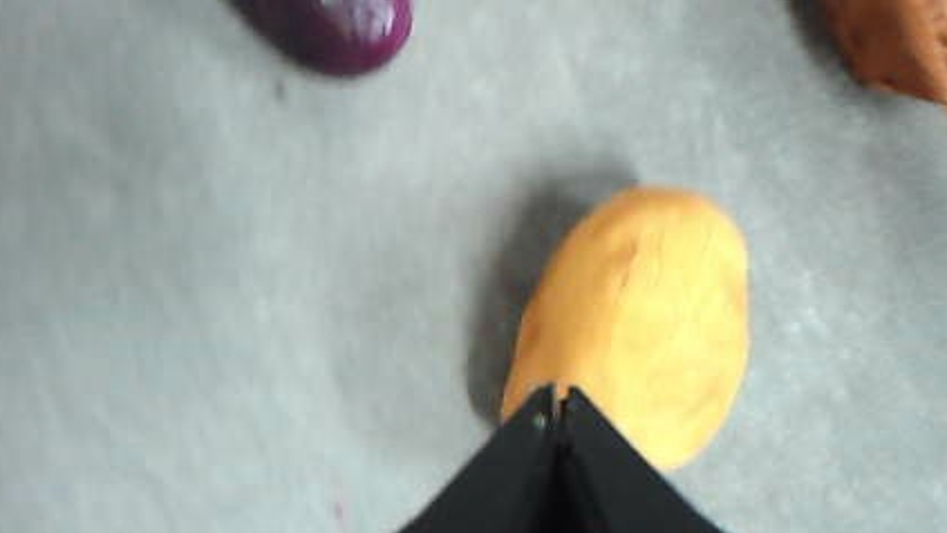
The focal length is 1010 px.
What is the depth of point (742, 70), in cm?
37.2
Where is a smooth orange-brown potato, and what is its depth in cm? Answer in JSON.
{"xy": [632, 314], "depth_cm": 26.0}
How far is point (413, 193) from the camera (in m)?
0.29
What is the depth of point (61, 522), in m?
0.23
